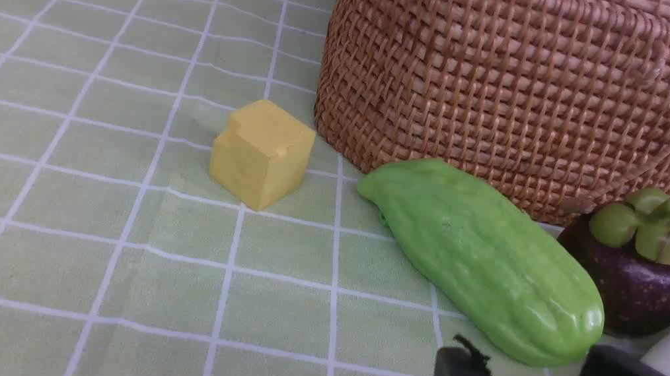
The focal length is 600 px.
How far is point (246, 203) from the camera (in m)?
0.300
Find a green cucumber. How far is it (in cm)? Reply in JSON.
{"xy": [474, 243], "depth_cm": 26.2}
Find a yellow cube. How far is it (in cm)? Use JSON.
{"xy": [263, 144], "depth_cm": 27.8}
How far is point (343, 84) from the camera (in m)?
0.328
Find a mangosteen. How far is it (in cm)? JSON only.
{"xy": [641, 250], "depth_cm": 26.5}
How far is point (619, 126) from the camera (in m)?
0.290
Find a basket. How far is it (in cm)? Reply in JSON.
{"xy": [548, 88], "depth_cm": 27.9}
